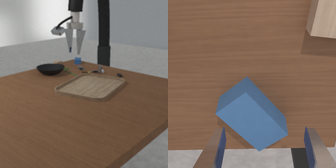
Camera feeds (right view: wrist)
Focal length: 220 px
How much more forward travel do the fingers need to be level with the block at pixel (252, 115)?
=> 2.9 cm ahead.
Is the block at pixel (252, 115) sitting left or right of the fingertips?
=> Left, I think.
